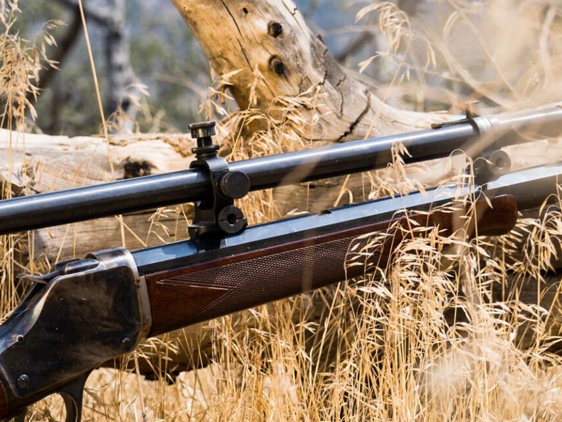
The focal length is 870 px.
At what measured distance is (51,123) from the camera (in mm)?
12429

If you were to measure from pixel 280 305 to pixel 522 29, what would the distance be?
6.23ft

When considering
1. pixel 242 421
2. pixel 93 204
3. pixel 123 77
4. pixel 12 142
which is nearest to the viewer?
pixel 93 204

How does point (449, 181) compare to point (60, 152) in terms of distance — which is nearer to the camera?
point (449, 181)

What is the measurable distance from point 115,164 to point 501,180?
1388 mm

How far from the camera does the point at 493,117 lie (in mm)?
2695

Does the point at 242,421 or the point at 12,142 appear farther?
the point at 12,142

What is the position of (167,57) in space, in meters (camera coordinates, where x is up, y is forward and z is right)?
(2.77, 15.71, -2.04)

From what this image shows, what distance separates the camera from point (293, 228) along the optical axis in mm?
2430

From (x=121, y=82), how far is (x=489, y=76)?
4610mm

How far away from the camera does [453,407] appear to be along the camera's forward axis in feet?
8.78

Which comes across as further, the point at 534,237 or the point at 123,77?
the point at 123,77

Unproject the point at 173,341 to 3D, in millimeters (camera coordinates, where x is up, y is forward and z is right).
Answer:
(-451, 3021, -371)

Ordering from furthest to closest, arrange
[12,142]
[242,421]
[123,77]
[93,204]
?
[123,77]
[12,142]
[242,421]
[93,204]

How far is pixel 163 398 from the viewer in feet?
9.66

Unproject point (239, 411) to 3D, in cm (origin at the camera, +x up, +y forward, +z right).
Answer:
(-60, 261, -12)

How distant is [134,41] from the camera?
53.2 feet

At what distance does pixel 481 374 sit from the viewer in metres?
2.33

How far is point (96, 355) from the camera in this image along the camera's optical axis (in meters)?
2.21

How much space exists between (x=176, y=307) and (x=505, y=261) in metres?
1.37

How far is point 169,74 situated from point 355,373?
42.2 ft

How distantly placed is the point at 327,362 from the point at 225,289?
77 centimetres

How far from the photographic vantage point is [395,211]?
8.35 ft
